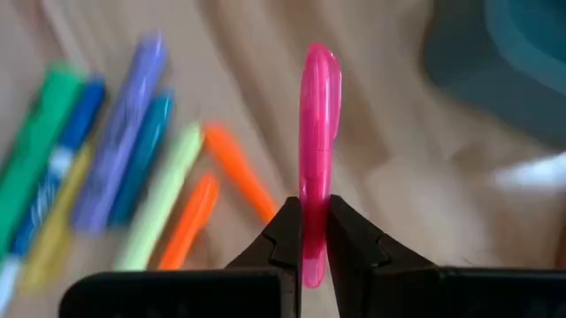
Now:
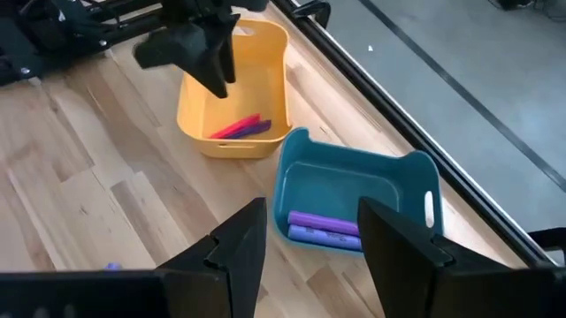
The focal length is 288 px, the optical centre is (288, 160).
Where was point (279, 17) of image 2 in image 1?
out of view
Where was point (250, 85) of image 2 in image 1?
out of view
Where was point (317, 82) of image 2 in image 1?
out of view
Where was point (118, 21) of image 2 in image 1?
out of view
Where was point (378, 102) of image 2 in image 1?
out of view
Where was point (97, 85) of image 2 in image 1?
out of view
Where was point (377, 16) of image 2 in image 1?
out of view
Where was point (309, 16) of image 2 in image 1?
out of view
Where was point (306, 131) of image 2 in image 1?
out of view
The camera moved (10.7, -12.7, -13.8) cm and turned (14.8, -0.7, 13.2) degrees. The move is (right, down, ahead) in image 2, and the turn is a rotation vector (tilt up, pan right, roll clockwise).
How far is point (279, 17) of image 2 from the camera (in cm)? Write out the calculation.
Same point in image 1: out of view, so can't triangulate
Depth ≈ 54.6 cm
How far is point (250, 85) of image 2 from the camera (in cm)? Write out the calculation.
Same point in image 1: out of view, so can't triangulate
Depth ≈ 47.0 cm
